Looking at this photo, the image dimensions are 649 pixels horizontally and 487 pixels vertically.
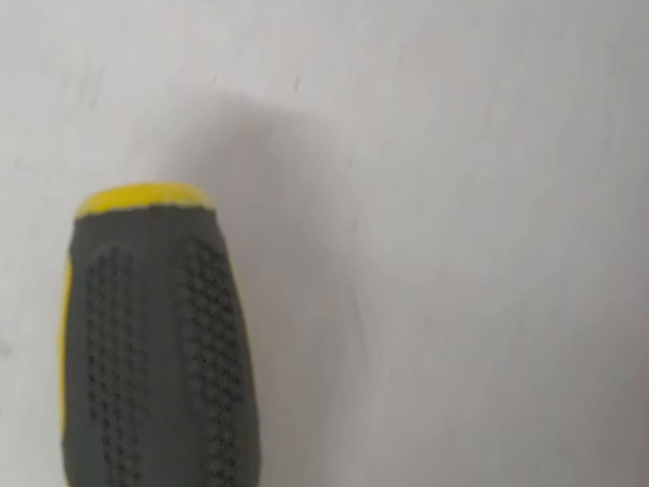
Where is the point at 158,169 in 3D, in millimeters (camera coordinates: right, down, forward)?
(-26, -11, 106)

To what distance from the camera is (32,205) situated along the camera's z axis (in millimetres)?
105

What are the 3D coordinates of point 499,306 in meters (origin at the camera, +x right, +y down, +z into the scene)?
(0.023, 0.009, 0.106)

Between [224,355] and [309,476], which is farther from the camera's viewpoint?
[309,476]

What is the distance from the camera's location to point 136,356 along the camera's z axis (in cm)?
7.2

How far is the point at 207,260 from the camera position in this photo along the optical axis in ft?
0.251

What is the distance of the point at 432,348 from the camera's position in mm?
105

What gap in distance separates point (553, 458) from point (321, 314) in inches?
1.44

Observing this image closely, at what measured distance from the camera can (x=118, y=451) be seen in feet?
0.232

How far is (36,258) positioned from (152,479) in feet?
0.160

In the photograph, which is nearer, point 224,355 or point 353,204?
point 224,355

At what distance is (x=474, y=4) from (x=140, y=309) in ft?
0.221

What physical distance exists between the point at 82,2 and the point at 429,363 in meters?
0.076

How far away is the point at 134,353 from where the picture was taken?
7.2cm

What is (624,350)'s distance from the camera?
0.106 m

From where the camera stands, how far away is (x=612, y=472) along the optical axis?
0.104 metres

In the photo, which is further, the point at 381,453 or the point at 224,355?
the point at 381,453

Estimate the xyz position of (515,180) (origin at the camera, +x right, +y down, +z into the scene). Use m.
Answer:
(0.025, -0.007, 0.109)

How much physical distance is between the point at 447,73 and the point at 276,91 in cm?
2.4

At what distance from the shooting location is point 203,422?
2.84 inches
